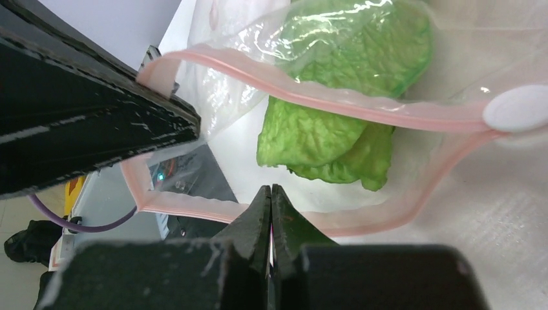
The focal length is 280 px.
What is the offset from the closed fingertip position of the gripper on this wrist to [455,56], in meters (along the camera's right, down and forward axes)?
(0.106, -0.073, 0.005)

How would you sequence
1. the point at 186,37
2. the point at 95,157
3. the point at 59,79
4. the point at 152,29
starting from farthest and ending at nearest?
1. the point at 152,29
2. the point at 186,37
3. the point at 95,157
4. the point at 59,79

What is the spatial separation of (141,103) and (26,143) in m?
0.043

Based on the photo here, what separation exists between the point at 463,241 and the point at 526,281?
25 mm

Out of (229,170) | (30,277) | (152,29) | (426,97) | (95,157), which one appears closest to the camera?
(95,157)

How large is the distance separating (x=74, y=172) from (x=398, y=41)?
16.1 cm

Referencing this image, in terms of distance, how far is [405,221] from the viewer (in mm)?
154

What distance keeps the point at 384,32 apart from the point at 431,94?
0.158ft

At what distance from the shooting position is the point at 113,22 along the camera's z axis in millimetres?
538

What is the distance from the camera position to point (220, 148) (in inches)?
12.02

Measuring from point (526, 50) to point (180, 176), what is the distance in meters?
0.331

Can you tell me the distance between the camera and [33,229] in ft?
6.550

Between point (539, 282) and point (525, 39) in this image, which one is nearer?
point (539, 282)

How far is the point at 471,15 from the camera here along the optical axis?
0.154 meters

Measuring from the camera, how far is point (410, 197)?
15.7cm

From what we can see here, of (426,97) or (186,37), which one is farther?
(186,37)

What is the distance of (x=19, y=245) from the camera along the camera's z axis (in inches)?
79.39

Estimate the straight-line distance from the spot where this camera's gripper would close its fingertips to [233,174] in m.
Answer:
0.135

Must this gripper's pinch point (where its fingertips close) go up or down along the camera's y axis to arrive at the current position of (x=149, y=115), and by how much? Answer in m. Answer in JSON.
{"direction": "up", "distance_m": 0.034}

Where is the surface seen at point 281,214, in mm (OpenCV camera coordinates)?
(4, 21, 98)

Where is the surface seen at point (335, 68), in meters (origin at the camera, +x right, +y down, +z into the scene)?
(0.033, -0.043, 0.141)

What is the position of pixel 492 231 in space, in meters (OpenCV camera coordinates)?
(0.101, 0.035, 0.124)

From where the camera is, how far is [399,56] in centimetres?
13.9

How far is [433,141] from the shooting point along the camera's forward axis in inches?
6.04

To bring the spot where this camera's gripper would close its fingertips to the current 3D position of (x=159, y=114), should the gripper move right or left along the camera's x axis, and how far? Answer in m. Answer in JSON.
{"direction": "left", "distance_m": 0.046}

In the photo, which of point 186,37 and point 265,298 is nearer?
point 265,298

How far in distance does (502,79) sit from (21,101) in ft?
0.678
